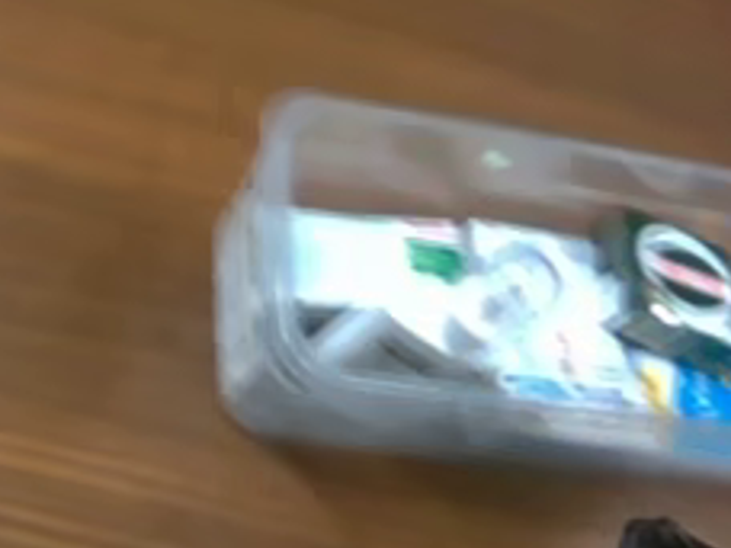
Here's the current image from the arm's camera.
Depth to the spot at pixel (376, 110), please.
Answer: About 0.466 m
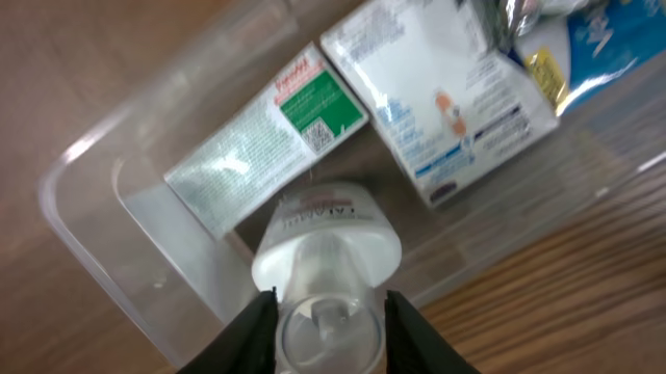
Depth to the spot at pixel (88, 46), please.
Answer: About 0.223 m
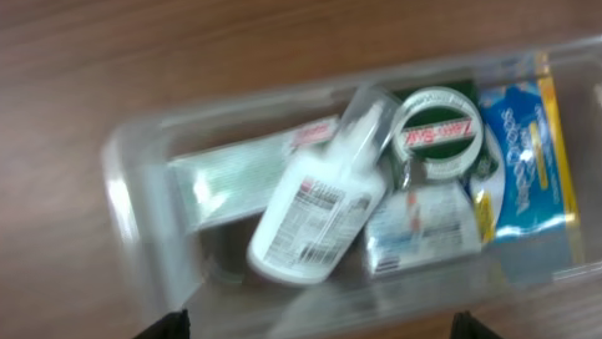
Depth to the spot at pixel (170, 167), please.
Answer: About 0.310 m
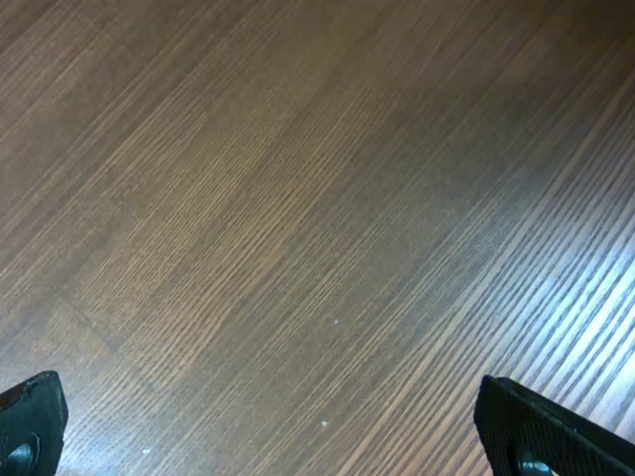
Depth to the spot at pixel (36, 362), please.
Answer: About 0.281 m
